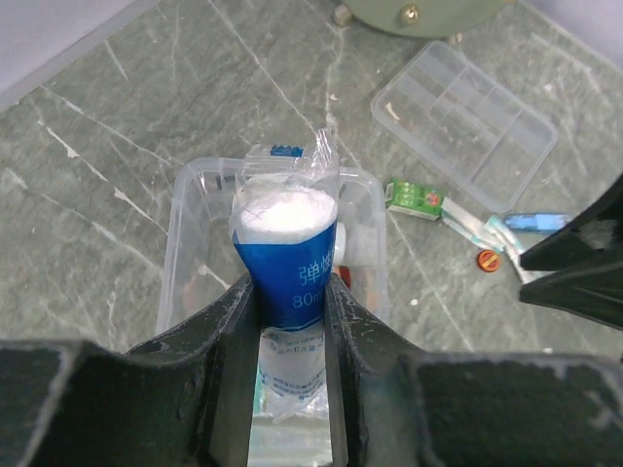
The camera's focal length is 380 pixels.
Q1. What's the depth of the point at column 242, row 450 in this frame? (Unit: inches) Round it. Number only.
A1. 4

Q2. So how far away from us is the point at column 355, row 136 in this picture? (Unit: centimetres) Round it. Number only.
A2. 46

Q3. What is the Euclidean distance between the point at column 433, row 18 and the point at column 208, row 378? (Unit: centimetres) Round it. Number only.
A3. 52

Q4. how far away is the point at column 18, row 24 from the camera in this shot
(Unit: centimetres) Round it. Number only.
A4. 40

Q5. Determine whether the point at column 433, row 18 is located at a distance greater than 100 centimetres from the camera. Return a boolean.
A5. False

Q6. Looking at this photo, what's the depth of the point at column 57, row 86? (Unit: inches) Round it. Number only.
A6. 17

